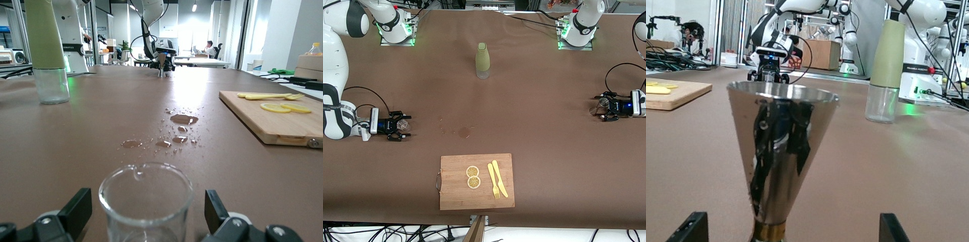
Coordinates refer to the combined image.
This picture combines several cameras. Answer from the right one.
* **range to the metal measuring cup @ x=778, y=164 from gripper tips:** 60 millimetres
